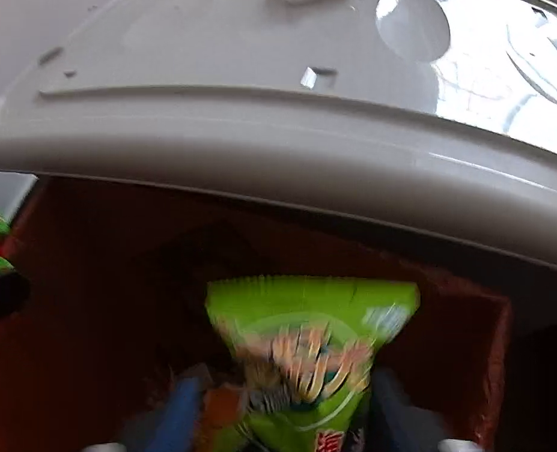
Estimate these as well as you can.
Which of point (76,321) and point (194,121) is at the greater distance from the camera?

Point (76,321).

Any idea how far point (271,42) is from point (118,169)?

15.2 cm.

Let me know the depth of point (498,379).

16.2 cm.

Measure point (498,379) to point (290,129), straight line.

17.7 cm.

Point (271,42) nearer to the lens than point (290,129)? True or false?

False.

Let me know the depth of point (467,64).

24.3 cm.

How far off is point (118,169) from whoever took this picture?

21.0 cm.

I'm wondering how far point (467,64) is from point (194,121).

20.7 cm.

